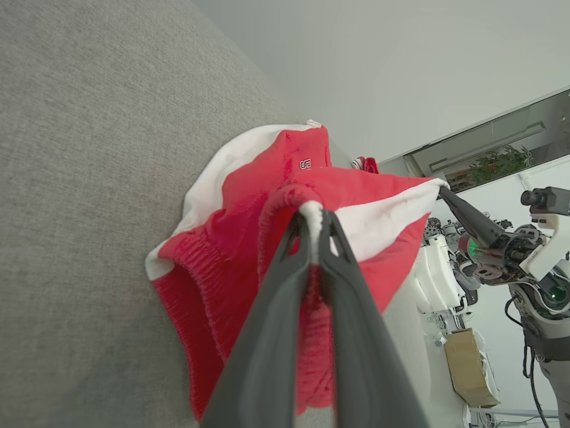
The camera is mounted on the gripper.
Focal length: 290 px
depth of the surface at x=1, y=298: 10.6 centimetres
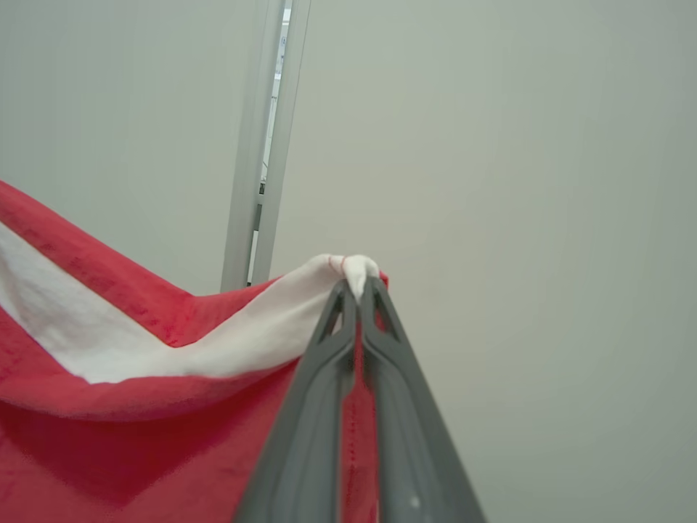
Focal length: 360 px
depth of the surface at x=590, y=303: 46.0 centimetres
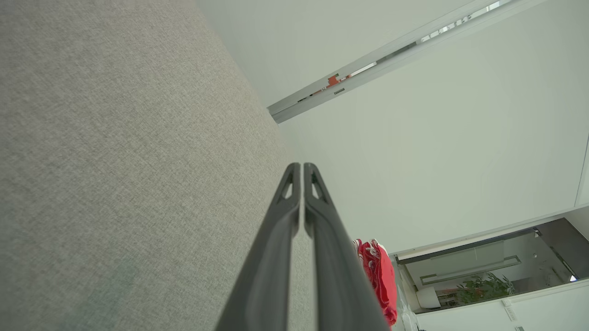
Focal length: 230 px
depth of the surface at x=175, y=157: 20.4 centimetres
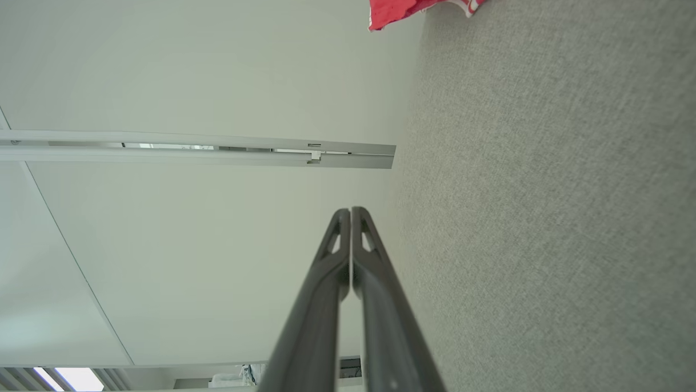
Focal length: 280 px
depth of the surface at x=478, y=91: 21.4 centimetres
